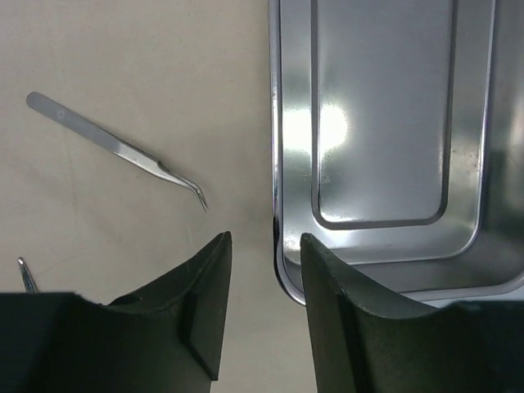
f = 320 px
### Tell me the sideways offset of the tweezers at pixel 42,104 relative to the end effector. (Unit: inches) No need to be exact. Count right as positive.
-5

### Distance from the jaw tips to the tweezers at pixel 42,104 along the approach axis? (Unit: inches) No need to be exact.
3

